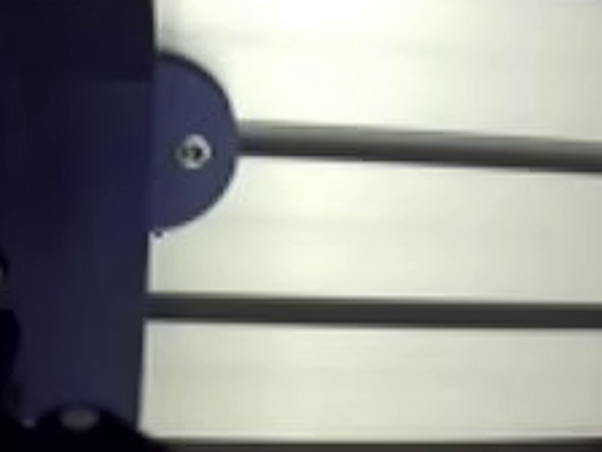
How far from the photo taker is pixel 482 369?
0.999ft

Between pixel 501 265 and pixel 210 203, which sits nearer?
pixel 210 203

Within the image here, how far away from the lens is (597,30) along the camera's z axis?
0.261m

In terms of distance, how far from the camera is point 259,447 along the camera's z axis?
1.026 feet

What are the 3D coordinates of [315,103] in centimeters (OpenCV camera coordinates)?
(0.4, -3.1, 25.8)

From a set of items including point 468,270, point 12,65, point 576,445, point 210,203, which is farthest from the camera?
point 576,445

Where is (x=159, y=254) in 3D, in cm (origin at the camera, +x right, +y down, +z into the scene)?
(-3.7, 0.7, 27.1)

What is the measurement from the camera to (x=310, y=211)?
0.893ft

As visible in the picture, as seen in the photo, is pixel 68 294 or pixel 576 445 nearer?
pixel 68 294

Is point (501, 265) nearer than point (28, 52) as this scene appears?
No

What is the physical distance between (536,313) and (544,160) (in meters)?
0.049

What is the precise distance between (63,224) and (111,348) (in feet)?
0.093

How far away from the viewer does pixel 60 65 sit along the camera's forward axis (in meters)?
0.184

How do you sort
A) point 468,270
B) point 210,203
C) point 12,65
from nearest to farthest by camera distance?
point 12,65
point 210,203
point 468,270

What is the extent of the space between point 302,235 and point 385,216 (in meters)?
0.023

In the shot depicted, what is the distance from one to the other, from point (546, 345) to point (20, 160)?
18.2cm

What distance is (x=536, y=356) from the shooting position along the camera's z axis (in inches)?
12.01

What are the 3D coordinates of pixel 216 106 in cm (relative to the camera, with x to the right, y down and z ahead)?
(-2.0, -2.9, 24.6)

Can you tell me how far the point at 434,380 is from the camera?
0.995 ft

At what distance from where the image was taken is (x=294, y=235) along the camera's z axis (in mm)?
274

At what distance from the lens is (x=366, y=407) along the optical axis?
0.998ft

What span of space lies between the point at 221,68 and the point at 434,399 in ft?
0.399

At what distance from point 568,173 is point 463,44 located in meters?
0.050
